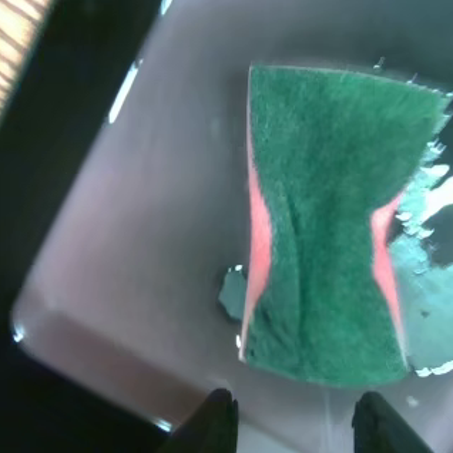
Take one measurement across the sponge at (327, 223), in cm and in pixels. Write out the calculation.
Physical size: about 8.8 cm
Edges: (304, 379), (351, 72)
Size in the image = sqrt((351 - 304)^2 + (379 - 72)^2) = 311 px
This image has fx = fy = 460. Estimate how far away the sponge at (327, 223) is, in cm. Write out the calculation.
Distance = focal length * physical size / size in the image = 460 * 8.8 / 311 = 13.0 cm
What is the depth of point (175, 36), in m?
0.149
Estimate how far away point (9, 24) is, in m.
0.151
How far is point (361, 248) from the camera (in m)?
0.134
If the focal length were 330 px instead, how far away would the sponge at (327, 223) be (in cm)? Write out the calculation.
Distance = focal length * physical size / size in the image = 330 * 8.8 / 311 = 9.3 cm
